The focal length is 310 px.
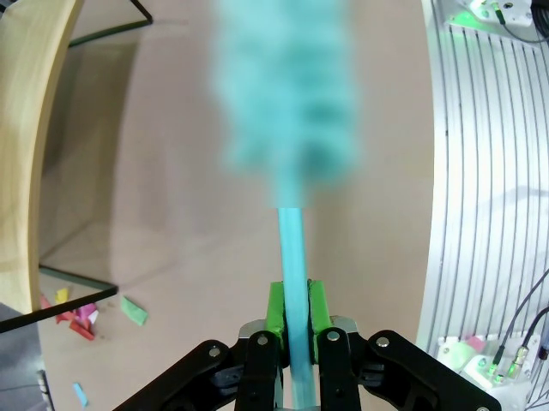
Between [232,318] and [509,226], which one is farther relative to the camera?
[509,226]

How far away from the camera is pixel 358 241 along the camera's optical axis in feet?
1.136

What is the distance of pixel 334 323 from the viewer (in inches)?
4.48

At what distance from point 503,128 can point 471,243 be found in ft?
0.734

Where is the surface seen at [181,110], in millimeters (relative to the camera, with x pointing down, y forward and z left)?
(-129, 377, 125)

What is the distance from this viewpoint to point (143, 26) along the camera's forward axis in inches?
15.41

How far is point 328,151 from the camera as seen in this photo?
11.0 centimetres

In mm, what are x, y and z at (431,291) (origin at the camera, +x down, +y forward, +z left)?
(136, 467, -258)

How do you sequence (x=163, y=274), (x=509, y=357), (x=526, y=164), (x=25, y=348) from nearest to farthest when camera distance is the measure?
(x=163, y=274) → (x=509, y=357) → (x=526, y=164) → (x=25, y=348)

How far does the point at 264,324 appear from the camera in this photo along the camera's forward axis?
0.386 feet

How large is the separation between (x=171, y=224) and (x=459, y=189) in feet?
1.485

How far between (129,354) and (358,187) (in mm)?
388

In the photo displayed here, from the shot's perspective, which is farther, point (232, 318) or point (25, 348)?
point (25, 348)

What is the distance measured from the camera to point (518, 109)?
0.445m

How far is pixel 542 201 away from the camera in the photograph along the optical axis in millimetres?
434

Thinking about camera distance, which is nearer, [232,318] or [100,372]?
[232,318]

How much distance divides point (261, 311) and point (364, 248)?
5.59 inches

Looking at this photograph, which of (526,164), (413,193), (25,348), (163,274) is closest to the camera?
(413,193)

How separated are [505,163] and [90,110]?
0.702m

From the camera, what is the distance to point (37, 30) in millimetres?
235

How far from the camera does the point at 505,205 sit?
44.9 cm

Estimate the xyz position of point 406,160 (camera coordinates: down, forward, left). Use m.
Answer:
(-0.059, 0.341, -0.150)

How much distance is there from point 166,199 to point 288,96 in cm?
30.9
